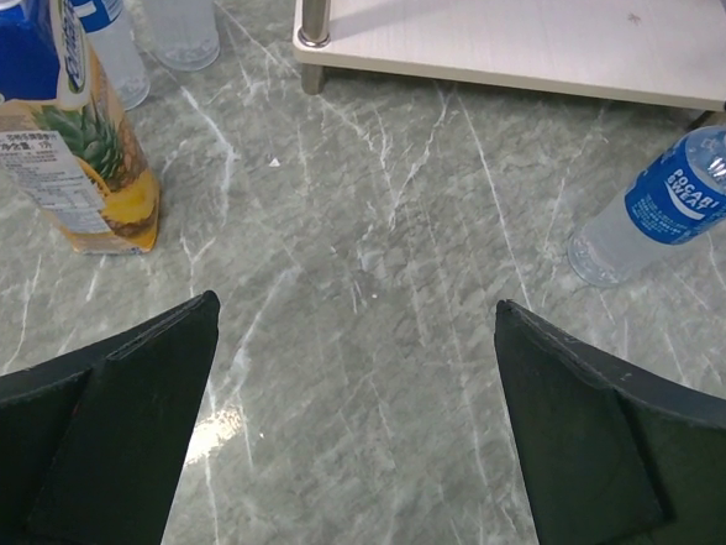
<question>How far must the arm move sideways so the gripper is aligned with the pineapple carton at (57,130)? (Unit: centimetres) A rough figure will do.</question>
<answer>Left: 17 cm</answer>
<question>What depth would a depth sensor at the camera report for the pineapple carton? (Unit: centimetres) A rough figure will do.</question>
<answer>26 cm</answer>
